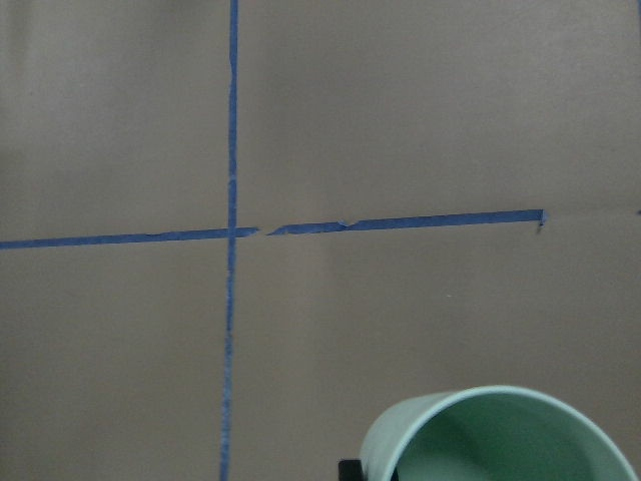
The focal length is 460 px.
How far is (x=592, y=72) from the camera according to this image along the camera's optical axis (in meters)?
0.409

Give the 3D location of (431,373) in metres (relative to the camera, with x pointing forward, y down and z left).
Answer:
(0.421, 0.122, -0.100)

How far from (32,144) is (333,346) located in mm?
473

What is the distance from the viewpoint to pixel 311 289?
0.465 metres

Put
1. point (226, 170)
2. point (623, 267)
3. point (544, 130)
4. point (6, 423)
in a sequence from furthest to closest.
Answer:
point (6, 423)
point (226, 170)
point (544, 130)
point (623, 267)

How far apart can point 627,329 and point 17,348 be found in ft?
2.161

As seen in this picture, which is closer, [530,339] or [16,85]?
[530,339]

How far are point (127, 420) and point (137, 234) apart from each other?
207mm

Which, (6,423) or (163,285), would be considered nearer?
(163,285)

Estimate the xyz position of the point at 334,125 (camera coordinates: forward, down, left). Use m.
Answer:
(0.477, -0.117, -0.013)

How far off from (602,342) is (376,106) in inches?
11.57

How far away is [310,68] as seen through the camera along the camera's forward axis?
492mm

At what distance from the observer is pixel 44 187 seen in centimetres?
58.6

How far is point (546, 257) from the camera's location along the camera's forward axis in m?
0.404

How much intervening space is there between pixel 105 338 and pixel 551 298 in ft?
1.543

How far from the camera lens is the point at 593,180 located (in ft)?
1.310

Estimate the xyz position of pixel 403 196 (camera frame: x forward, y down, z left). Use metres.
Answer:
(0.447, -0.041, -0.079)

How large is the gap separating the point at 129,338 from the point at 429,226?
1.154ft

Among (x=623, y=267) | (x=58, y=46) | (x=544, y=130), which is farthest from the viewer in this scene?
(x=58, y=46)

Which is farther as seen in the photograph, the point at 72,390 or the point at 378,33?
the point at 72,390

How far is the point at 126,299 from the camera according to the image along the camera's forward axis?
1.739ft

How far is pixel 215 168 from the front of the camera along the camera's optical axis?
51.3 cm

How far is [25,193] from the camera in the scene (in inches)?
23.41
